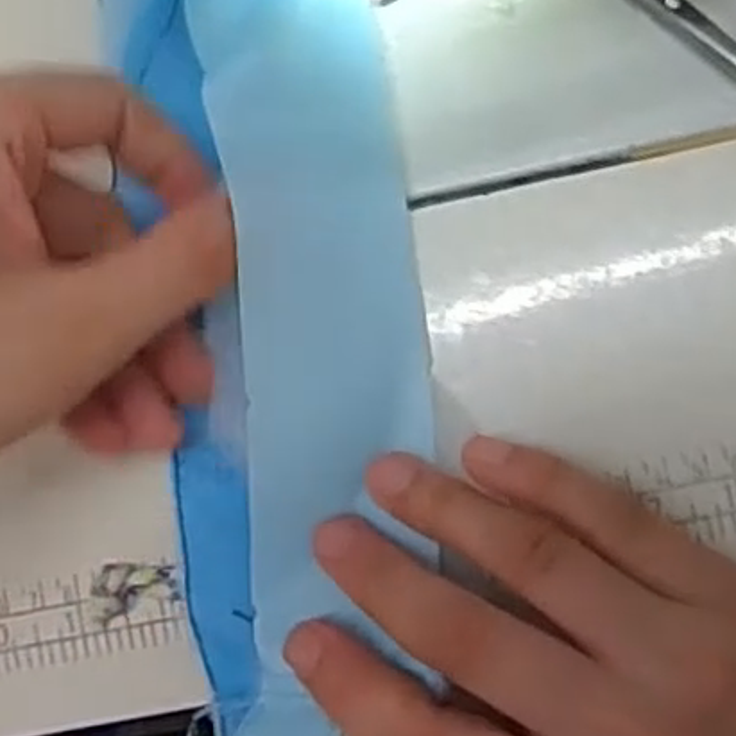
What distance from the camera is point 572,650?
24.3cm

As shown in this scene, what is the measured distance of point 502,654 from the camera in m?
0.244

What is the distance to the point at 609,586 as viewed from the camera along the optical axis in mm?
248

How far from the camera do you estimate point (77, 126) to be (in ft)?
0.852

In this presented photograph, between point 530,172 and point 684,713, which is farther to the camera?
point 530,172

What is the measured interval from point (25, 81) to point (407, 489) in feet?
0.419

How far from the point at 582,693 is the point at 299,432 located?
0.093 m

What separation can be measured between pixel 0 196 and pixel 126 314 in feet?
0.114

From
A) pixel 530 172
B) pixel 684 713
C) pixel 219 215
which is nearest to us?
pixel 684 713

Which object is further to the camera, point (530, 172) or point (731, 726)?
point (530, 172)

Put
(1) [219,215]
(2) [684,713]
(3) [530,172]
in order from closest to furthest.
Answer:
(2) [684,713]
(1) [219,215]
(3) [530,172]

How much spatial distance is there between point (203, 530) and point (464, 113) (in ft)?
0.426

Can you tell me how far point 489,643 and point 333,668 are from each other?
4.0 cm

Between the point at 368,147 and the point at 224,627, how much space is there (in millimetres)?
130

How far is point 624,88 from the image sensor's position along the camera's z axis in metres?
0.288

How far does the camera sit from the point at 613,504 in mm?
253

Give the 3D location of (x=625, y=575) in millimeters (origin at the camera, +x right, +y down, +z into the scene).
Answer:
(59, 48, 249)

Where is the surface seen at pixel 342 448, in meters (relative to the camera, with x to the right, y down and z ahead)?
(-0.006, 0.021, 0.285)

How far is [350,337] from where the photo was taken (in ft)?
0.926

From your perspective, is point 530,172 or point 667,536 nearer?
point 667,536

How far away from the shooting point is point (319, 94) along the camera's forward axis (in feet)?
0.929

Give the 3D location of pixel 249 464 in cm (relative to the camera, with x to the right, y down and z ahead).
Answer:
(-2.9, 2.4, 27.7)

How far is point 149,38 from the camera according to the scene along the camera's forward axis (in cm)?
28.4
